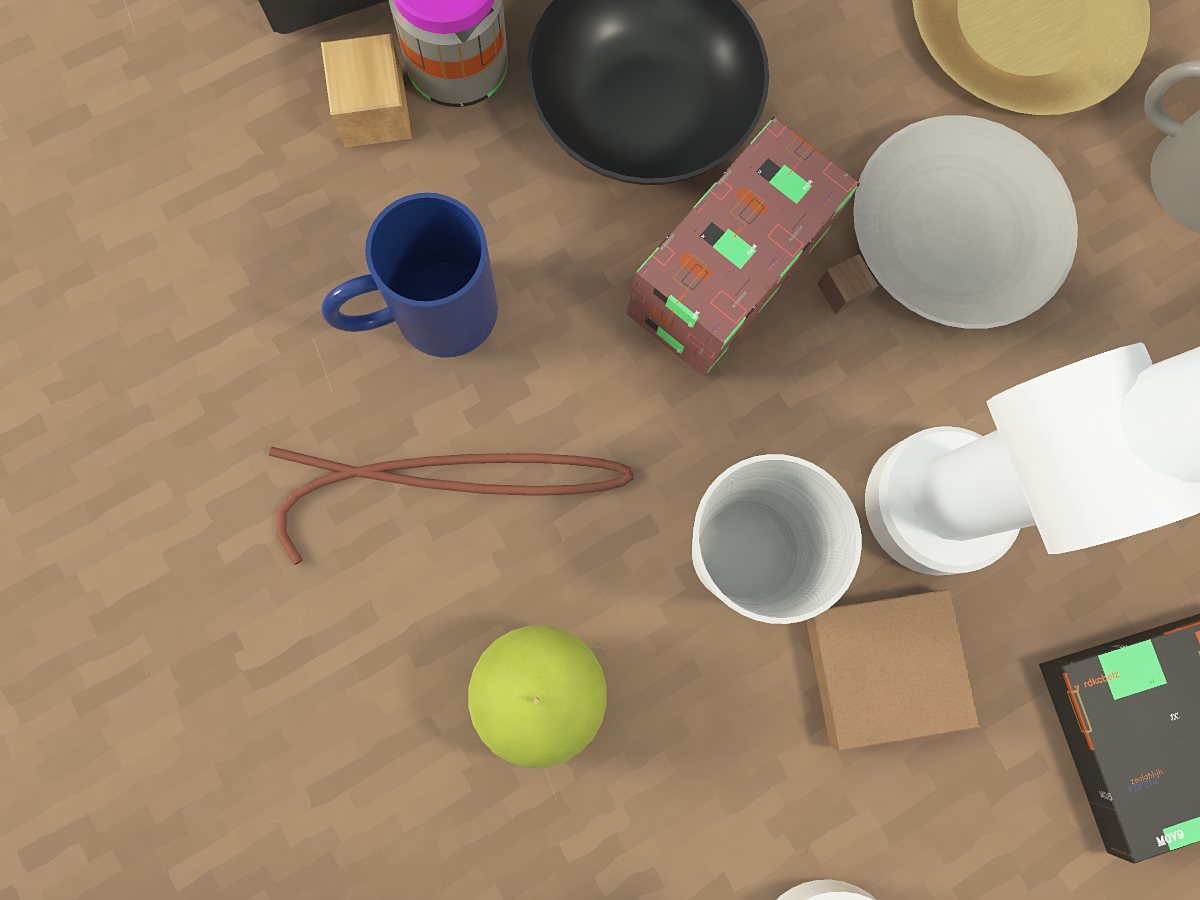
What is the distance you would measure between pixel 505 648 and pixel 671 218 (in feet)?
1.005

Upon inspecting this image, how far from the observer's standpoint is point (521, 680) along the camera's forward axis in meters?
0.516

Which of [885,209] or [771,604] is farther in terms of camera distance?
[885,209]

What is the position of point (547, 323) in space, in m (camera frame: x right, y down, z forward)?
(-0.034, -0.083, 0.628)

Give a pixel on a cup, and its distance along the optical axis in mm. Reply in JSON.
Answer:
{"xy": [776, 539], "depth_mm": 604}

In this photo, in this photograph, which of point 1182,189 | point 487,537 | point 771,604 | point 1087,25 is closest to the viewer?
point 771,604

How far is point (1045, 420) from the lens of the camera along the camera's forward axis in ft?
1.348

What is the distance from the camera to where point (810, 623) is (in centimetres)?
59.0

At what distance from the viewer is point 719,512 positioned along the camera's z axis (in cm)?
60.2

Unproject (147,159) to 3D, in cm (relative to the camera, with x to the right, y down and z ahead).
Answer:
(-30.0, -19.3, 63.7)

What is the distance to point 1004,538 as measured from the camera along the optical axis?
0.579 m

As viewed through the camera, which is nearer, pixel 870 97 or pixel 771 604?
pixel 771 604

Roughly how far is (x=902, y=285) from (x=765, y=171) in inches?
5.05

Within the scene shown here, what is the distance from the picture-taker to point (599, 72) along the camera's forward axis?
0.659 metres

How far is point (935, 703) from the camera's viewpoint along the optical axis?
0.572m

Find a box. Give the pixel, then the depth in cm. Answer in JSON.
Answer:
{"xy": [891, 670], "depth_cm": 57.5}

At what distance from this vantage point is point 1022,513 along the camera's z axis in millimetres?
471

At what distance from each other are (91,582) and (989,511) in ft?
1.709

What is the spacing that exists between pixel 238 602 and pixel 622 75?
0.429 m
